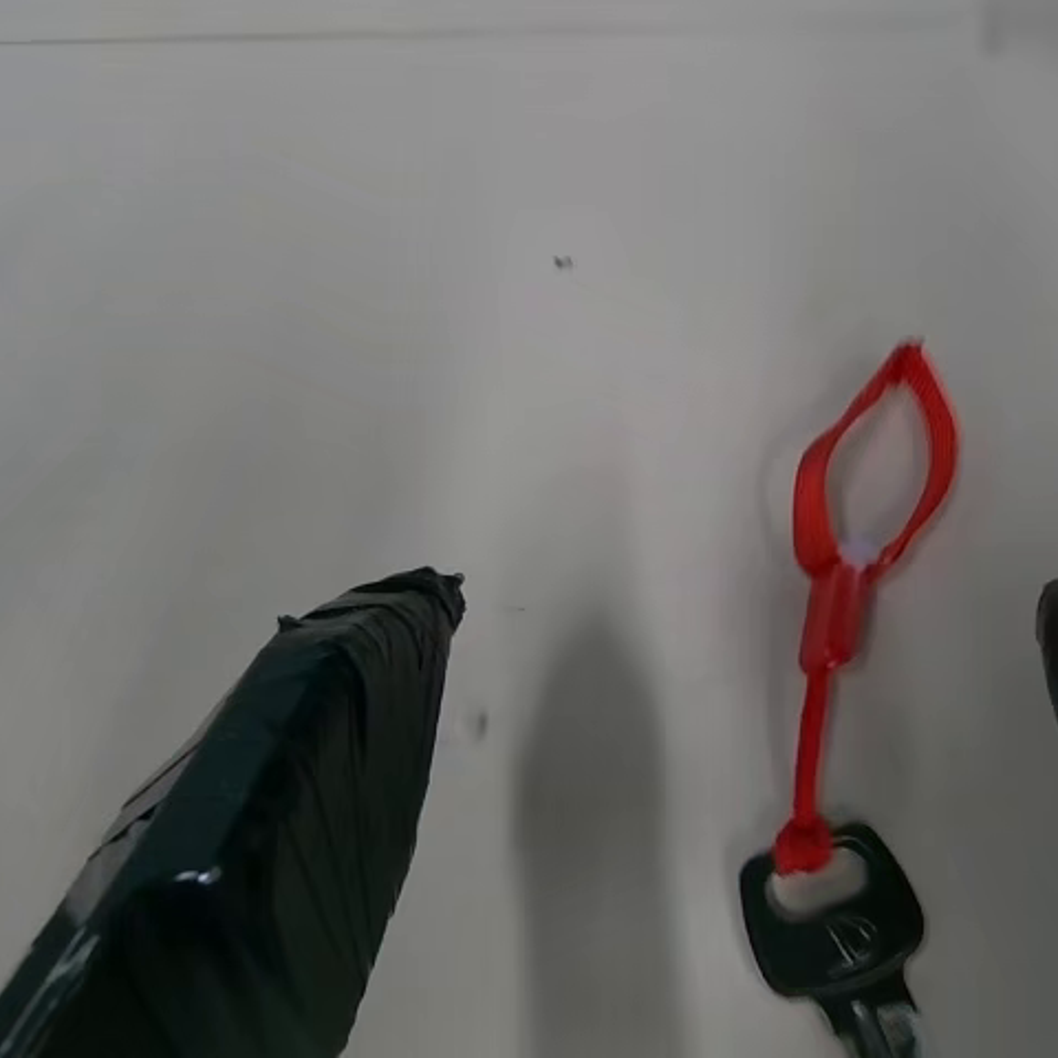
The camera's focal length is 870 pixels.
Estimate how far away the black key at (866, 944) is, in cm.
11.0
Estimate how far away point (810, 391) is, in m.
0.167
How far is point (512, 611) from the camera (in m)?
0.142
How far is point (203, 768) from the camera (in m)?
0.060
